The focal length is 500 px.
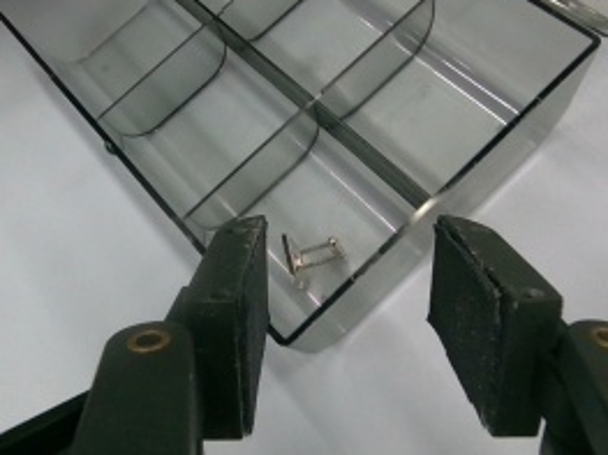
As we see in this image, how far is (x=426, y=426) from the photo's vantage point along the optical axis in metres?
0.15

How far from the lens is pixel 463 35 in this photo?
0.19m

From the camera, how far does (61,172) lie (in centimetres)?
22.4

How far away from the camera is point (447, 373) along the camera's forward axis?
158 millimetres

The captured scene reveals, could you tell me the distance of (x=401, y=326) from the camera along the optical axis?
0.17 meters

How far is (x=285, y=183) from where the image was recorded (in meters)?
0.20

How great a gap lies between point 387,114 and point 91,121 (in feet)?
0.35

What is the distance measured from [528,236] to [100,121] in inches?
6.40

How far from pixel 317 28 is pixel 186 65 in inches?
2.26

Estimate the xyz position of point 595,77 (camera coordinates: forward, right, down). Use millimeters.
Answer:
(182, 107, -55)

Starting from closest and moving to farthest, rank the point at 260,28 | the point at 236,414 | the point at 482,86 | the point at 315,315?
the point at 236,414 → the point at 315,315 → the point at 482,86 → the point at 260,28

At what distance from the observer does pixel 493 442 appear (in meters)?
0.15

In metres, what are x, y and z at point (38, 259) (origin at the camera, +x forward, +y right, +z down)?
(0.211, -0.110, 0.014)

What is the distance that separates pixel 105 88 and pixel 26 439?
198 mm

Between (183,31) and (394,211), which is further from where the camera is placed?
(183,31)

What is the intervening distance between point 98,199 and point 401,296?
13.2cm

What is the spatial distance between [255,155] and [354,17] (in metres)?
0.08

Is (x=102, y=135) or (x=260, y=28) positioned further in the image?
(x=260, y=28)

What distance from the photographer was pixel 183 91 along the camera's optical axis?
0.698 ft

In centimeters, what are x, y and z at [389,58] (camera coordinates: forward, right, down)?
(19.0, 3.2, -6.3)

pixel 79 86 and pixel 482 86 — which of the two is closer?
pixel 482 86

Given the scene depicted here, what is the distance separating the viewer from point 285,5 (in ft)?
0.72

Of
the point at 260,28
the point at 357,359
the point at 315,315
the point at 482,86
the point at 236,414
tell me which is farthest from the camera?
the point at 260,28
